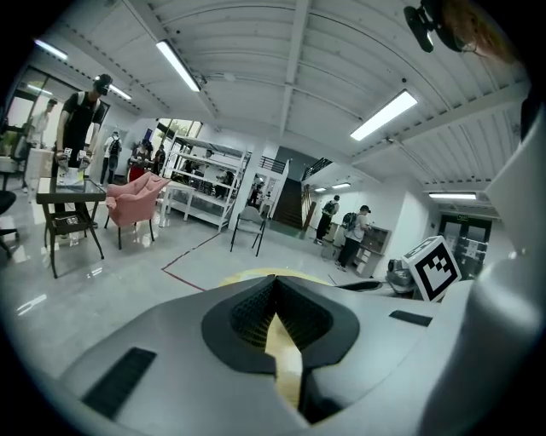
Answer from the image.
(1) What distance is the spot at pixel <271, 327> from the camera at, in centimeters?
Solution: 26 cm.
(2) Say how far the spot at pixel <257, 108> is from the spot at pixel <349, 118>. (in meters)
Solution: 2.04 m.
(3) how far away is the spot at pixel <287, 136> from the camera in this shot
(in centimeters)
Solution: 314 cm.
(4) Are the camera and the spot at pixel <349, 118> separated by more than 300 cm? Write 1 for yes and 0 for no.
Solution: 0
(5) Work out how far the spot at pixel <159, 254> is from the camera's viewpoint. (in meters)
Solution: 1.26 m.
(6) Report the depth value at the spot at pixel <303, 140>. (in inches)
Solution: 124 in.
